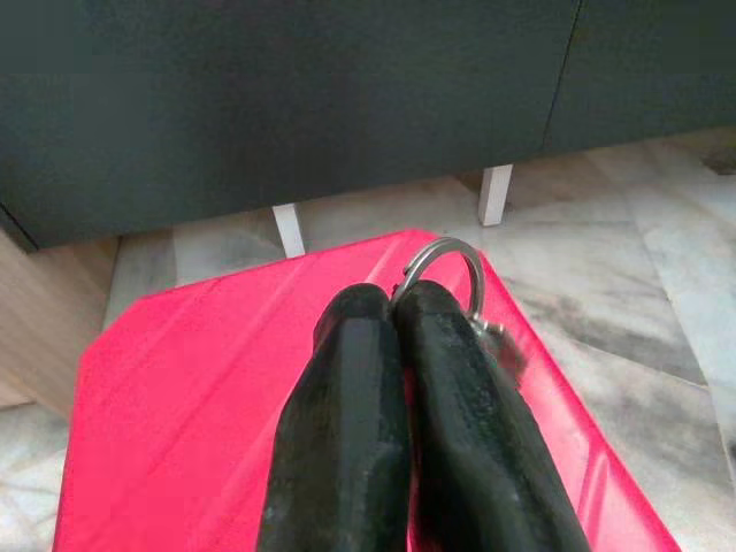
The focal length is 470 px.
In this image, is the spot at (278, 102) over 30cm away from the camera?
Yes
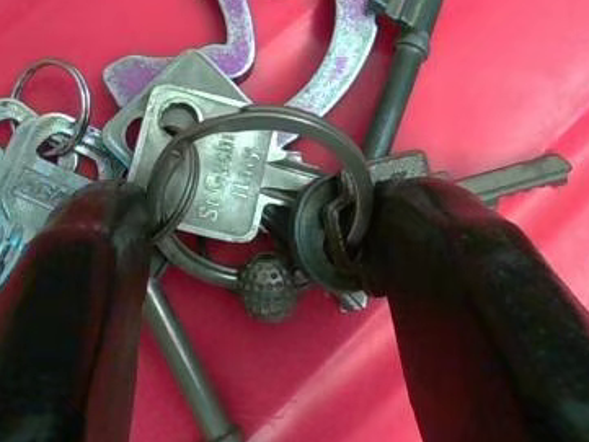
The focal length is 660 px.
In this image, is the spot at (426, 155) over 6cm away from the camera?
Yes
